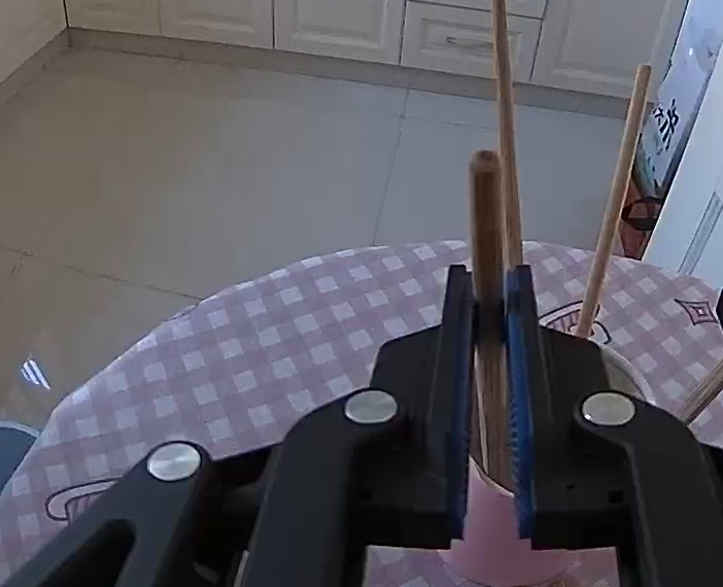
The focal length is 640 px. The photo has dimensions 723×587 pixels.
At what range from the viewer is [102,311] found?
4.132 feet

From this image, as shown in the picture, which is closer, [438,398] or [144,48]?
[438,398]

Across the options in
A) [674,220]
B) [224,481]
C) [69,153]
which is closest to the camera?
[224,481]

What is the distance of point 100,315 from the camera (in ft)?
4.096

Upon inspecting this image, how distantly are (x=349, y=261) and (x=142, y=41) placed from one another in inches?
73.33

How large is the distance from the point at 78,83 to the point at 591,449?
2.084 metres

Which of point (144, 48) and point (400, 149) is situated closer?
point (400, 149)

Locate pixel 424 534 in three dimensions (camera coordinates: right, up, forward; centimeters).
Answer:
(0.7, -3.1, 7.7)

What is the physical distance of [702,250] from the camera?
82.9cm

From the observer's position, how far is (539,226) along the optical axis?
146.2 cm

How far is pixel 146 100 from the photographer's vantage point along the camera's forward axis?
1.771m

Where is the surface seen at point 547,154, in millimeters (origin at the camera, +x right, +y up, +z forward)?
(505, 372, 1653)

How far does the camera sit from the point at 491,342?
12.5cm

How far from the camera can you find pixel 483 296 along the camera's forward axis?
0.397 ft

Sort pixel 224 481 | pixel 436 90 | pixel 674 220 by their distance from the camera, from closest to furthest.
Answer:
pixel 224 481
pixel 674 220
pixel 436 90

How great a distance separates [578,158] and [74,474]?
160.6cm

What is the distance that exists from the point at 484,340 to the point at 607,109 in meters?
1.901

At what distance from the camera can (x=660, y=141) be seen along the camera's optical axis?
1208 mm

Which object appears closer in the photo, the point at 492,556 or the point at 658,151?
the point at 492,556

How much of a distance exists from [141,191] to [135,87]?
50.9cm

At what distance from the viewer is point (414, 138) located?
5.564 ft

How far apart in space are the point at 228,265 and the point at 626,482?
133.4 cm

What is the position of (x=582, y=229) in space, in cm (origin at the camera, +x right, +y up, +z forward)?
(52.5, 14.5, 145.6)
